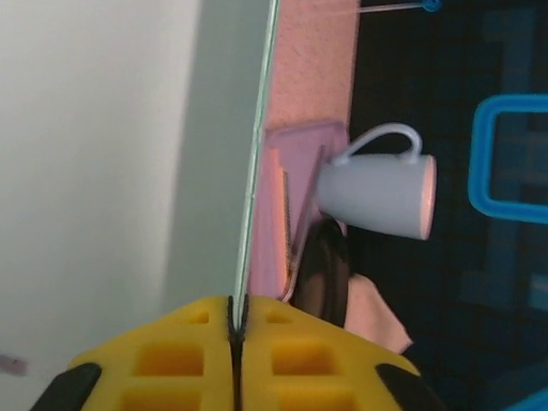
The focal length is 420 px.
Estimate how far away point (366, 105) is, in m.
0.524
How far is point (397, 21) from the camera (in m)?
0.512
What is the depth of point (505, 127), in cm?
45.0
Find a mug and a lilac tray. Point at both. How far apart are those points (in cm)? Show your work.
Mug: at (379, 193), depth ≈ 39.8 cm
Lilac tray: at (298, 142), depth ≈ 38.1 cm
Offset in the image plane ≈ 9.3 cm
Depth offset = 39.8 − 38.1 = 1.7 cm
Distance = √(offset in the image plane² + depth offset²) = √(9.3² + 1.7²) = 9.5 cm
